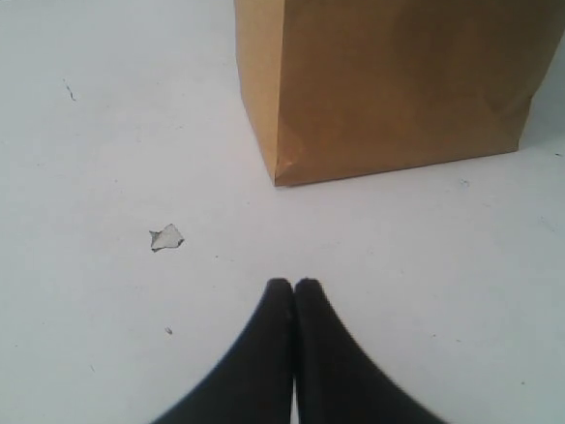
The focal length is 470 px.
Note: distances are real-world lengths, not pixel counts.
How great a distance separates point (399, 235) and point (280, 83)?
12.5 centimetres

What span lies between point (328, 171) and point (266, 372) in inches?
10.68

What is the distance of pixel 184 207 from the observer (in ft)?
1.08

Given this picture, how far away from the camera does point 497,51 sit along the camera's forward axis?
304mm

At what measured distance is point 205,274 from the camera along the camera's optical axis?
0.29m

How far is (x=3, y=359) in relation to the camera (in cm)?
24.7

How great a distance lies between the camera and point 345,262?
29.6 centimetres

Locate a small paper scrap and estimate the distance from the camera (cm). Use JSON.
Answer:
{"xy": [167, 238], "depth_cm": 30.8}

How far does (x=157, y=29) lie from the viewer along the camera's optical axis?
0.53 metres

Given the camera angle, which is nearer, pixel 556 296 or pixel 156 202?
pixel 556 296

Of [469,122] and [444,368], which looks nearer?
[444,368]

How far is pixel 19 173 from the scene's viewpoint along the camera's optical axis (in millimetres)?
350

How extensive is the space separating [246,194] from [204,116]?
0.11m

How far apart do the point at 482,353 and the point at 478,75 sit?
0.582 feet

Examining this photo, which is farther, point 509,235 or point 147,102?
point 147,102

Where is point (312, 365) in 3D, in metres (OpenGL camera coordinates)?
(0.005, -0.025, -0.080)

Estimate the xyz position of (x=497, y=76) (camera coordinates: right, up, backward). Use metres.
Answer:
(0.146, 0.091, -0.319)

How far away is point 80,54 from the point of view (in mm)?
481
